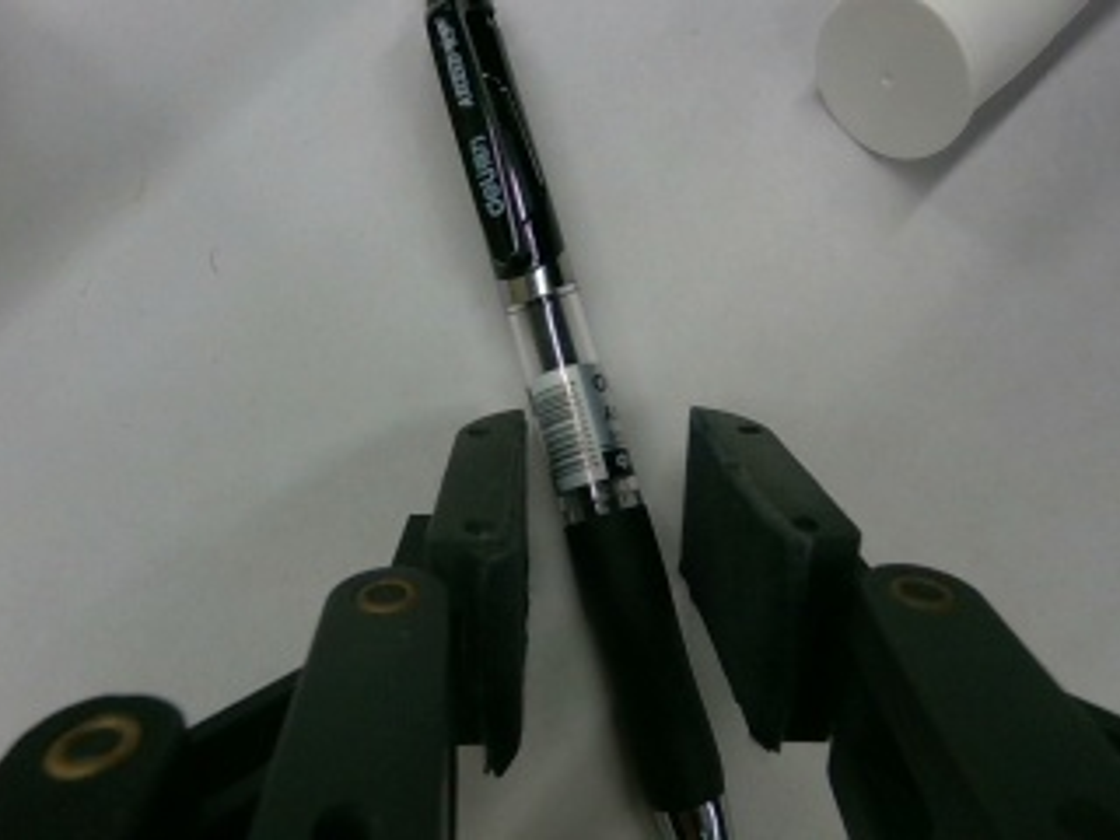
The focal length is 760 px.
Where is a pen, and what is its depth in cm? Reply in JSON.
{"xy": [610, 533], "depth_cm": 10.0}
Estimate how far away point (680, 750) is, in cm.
9.8
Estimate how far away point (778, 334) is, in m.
0.117
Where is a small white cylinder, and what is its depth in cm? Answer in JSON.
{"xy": [918, 57], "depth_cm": 10.7}
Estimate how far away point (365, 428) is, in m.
0.112
